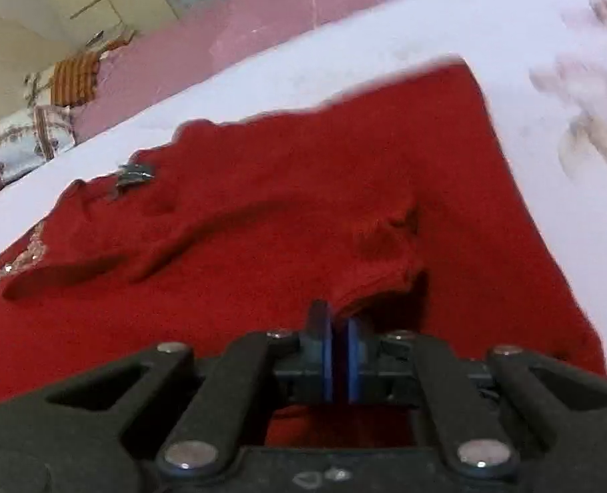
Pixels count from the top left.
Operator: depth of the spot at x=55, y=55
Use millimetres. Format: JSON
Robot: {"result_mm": 2110}
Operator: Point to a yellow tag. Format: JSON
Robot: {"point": null}
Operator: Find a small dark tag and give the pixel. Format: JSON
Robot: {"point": [132, 172]}
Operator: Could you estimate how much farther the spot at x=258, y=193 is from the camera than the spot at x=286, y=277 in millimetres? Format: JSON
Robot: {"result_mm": 33}
